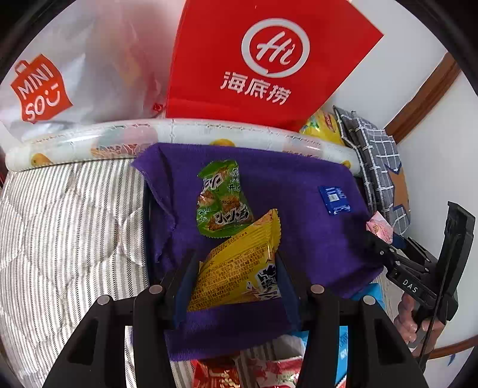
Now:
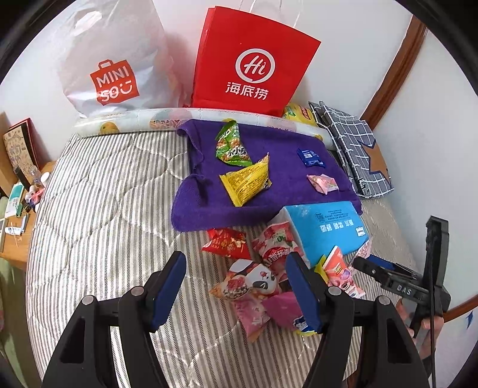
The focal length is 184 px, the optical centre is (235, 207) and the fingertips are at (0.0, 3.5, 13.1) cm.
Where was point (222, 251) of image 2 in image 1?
out of view
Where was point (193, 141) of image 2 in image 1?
[156, 194]
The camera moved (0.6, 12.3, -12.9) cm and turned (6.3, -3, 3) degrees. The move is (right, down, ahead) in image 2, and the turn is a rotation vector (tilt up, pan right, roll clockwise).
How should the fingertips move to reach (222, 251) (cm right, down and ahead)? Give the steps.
Same point in image 1: out of view, so can't triangulate
Depth ≈ 19.6 cm
Right of the camera = (x - centre x) * depth / focal length = (222 - 235) * 19.6 / 184 = -1.4 cm
Down from the camera = (y - centre y) * depth / focal length = (251 - 207) * 19.6 / 184 = 4.7 cm
From the fingertips = (right, down, depth) - fingertips = (-1.4, 4.7, 19.6) - (0.0, 3.5, 13.1) = (-1.4, 1.2, 6.5) cm
Would the fingertips close on that exact spot? no
